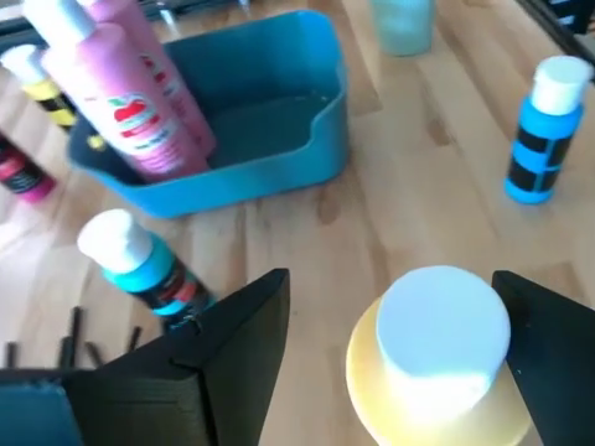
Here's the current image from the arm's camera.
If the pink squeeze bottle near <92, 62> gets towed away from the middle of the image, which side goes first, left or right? Left.
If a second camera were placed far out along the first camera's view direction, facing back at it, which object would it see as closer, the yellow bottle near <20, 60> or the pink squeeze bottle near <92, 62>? The yellow bottle.
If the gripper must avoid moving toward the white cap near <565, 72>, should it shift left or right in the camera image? Left.
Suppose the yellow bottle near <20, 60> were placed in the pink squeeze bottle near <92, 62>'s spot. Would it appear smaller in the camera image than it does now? No.
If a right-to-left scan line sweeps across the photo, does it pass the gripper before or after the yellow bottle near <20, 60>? Before.
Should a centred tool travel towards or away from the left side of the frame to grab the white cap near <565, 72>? Away from.
